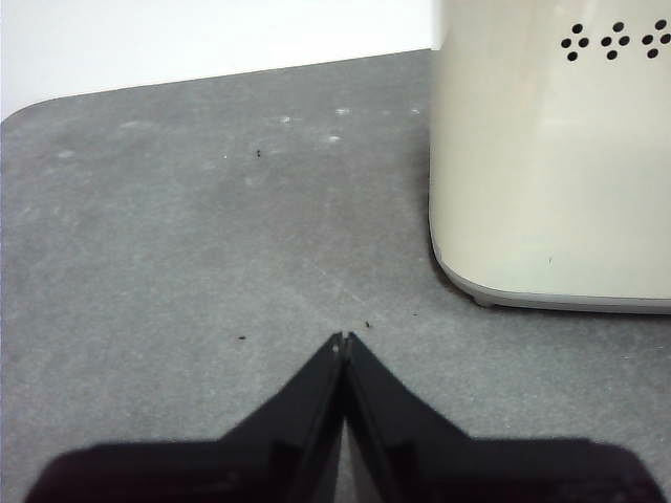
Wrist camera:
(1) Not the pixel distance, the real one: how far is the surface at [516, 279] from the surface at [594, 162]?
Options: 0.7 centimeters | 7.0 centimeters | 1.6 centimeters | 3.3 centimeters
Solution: 7.0 centimeters
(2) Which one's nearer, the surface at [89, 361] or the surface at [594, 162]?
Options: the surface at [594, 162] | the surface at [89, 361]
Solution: the surface at [594, 162]
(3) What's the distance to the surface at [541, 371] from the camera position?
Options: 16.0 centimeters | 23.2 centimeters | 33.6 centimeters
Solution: 23.2 centimeters
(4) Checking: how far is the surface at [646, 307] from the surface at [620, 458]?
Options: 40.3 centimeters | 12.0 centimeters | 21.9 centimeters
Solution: 21.9 centimeters
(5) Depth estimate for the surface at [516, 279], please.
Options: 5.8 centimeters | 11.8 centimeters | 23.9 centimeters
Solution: 23.9 centimeters
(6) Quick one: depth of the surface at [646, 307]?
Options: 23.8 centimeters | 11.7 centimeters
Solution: 23.8 centimeters
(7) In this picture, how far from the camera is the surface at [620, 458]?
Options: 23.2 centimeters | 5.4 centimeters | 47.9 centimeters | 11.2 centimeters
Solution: 5.4 centimeters
